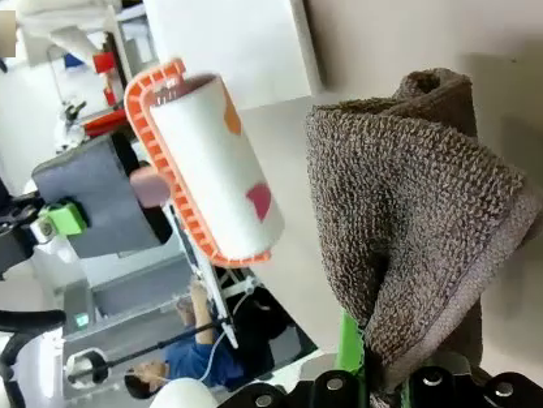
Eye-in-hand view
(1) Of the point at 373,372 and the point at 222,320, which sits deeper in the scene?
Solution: the point at 222,320
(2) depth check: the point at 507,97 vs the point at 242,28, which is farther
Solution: the point at 242,28
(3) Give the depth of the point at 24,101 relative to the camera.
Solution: 163.5 in
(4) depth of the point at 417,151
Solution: 4.2 in
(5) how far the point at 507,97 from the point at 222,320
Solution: 93.3 in
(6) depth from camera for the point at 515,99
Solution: 6.5 in
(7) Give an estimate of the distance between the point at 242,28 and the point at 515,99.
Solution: 7.7 in
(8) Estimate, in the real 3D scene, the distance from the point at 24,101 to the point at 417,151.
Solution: 190.4 in
